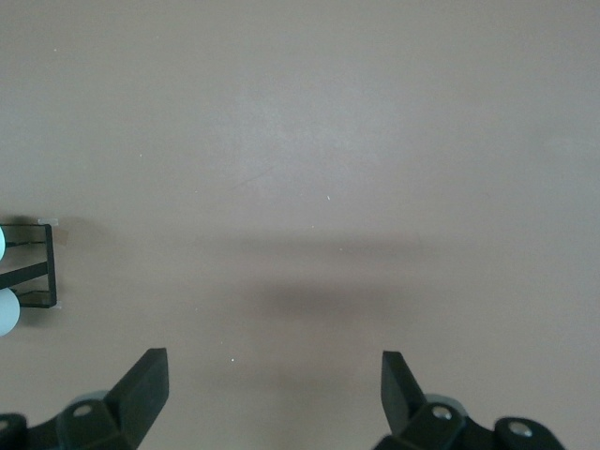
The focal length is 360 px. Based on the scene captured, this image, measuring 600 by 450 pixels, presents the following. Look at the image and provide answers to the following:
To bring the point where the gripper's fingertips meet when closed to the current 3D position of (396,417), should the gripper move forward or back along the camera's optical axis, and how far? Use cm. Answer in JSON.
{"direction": "back", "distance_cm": 3.7}

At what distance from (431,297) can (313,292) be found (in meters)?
0.183

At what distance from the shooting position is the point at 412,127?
52.7cm

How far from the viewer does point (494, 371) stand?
0.575m

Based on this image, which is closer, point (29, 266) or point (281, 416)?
point (29, 266)

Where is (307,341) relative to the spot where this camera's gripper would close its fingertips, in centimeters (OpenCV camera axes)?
(2.0, 12.3, 41.1)

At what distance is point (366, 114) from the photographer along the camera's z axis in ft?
1.727

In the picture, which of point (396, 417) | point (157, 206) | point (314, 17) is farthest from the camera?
point (157, 206)

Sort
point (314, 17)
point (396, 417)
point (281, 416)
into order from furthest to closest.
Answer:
point (281, 416), point (314, 17), point (396, 417)

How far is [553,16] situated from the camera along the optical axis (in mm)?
504

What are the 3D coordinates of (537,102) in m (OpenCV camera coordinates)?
(0.340, -0.179, 0.519)

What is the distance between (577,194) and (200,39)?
1.965 ft

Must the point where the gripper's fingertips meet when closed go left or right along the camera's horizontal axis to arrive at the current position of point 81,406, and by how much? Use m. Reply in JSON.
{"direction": "left", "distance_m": 0.061}

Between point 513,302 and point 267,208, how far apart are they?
40.7cm

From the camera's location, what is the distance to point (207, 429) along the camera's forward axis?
1.965 feet

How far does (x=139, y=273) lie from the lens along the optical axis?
565mm

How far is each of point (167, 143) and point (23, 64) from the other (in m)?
0.237

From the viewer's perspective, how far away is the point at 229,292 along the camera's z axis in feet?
1.859

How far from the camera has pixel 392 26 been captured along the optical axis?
51.0 centimetres

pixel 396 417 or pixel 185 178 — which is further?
pixel 185 178

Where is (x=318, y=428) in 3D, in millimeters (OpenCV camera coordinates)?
(26, 334, 595)

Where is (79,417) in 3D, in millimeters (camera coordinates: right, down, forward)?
(-65, 56, 105)

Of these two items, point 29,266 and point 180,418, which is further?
point 180,418

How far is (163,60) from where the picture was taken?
0.522 meters

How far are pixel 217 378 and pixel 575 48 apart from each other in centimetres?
72.6

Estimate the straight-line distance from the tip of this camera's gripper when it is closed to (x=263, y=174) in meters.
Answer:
0.404

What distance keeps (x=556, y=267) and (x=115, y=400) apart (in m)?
0.626
